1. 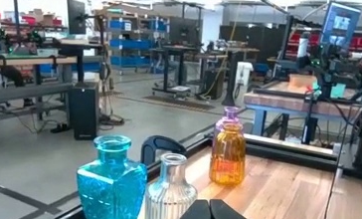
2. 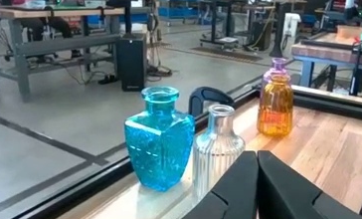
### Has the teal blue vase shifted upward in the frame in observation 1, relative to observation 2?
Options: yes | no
no

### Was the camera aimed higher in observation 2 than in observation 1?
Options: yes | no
no

